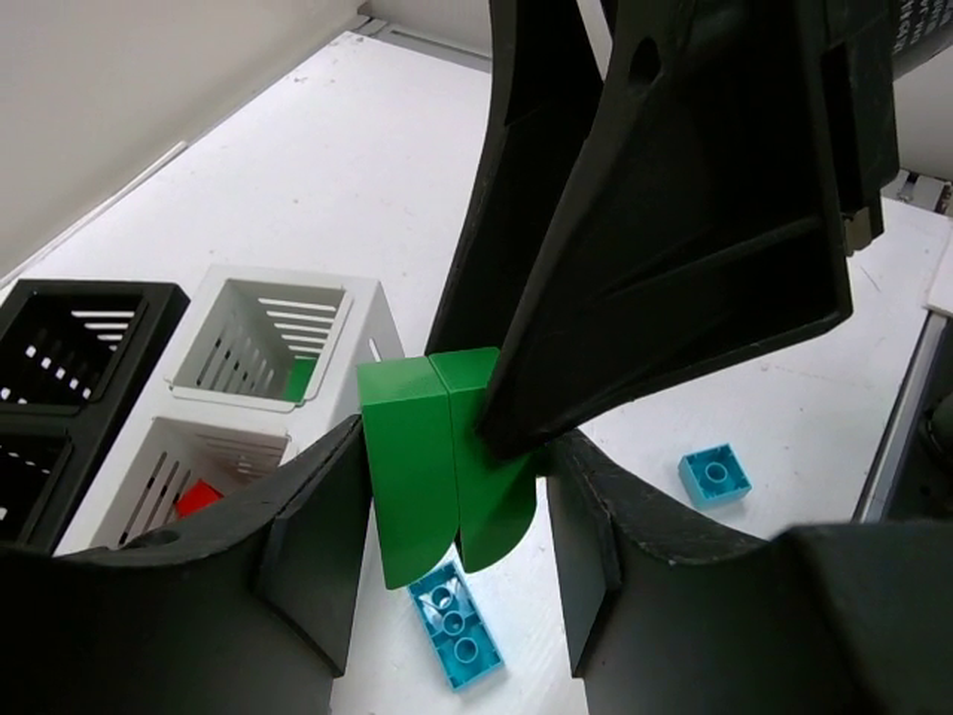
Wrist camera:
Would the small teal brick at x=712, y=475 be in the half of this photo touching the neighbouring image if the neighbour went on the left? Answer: no
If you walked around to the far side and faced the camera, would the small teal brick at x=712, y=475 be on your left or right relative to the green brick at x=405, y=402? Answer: left
